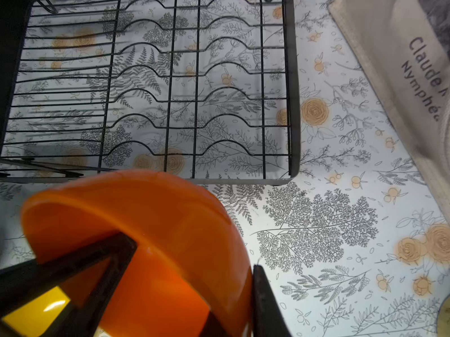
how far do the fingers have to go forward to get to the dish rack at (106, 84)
~25.8 centimeters

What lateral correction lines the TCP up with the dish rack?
left by 21.6 centimeters

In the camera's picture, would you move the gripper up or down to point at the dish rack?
up

